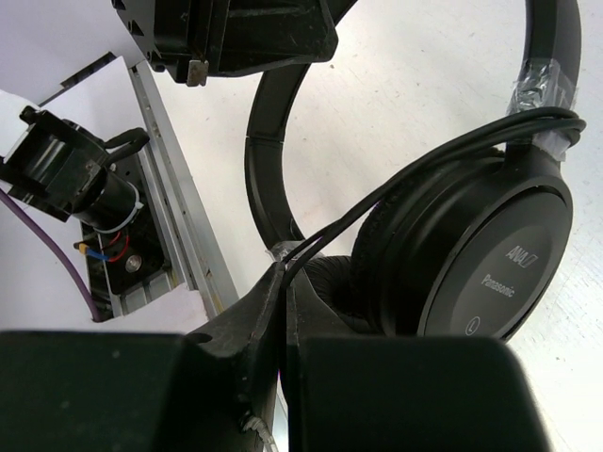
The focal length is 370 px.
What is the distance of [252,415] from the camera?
6.1 centimetres

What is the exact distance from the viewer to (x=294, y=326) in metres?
0.085

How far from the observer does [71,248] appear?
444 mm

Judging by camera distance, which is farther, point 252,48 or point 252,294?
point 252,48

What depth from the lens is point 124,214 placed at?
40.2cm

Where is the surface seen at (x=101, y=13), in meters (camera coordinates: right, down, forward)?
(-0.294, -0.320, 0.535)

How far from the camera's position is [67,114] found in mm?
557

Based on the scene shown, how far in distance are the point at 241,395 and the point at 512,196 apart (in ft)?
0.370

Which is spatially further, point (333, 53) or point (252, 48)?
point (333, 53)

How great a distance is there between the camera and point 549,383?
0.251 metres

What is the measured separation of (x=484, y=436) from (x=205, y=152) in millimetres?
446

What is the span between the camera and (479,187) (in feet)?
0.398

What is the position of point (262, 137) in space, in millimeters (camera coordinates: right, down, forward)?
(-20, -47, 183)

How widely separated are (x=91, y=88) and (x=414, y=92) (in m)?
0.485

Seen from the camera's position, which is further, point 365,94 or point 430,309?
point 365,94

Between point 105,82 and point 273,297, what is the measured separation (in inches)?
23.46

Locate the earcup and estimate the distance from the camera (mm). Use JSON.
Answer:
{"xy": [490, 255], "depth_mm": 130}

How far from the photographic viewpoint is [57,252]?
35.2 cm
